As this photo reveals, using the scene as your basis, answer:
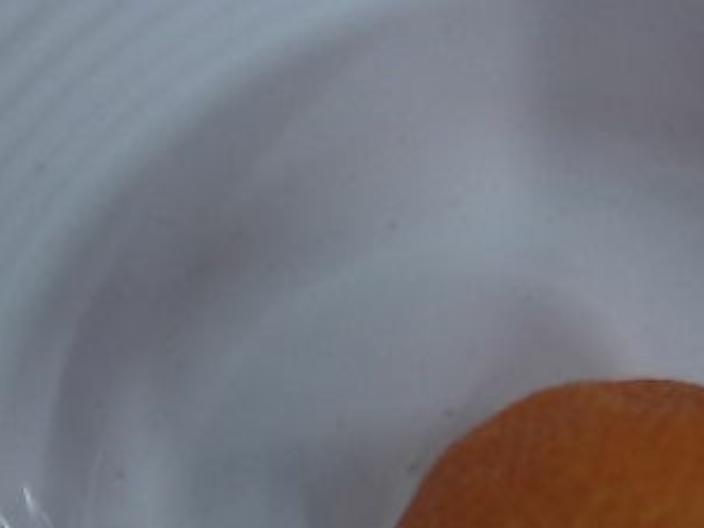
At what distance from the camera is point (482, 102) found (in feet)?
0.50

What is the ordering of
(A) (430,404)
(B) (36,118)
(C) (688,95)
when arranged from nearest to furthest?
(B) (36,118), (C) (688,95), (A) (430,404)

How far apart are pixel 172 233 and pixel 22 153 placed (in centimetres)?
2.1

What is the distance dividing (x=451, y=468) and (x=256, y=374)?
0.03m

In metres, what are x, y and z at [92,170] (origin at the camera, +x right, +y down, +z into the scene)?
(-0.031, -0.011, 0.138)

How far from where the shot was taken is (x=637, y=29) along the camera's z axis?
0.480ft

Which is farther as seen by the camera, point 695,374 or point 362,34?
point 695,374

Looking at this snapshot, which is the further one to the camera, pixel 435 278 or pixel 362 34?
pixel 435 278

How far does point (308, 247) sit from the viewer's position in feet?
0.52

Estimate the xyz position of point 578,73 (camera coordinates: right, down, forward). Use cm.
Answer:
(3.2, -2.7, 15.1)

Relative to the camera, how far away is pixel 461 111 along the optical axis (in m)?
0.15

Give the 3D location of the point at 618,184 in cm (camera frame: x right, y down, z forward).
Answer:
(4.1, -1.2, 16.6)

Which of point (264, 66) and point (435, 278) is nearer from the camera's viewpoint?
point (264, 66)

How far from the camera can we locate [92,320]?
0.15 metres

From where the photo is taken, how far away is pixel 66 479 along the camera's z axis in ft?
0.51

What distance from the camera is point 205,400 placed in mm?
164

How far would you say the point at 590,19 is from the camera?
0.475 ft

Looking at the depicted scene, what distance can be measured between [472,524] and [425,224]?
48mm

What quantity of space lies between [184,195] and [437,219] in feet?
0.13

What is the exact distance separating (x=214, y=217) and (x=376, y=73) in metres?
0.03

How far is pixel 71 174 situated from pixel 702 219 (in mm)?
95

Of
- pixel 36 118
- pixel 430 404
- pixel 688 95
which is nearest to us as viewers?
pixel 36 118

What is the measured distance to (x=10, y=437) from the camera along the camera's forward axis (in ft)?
0.48
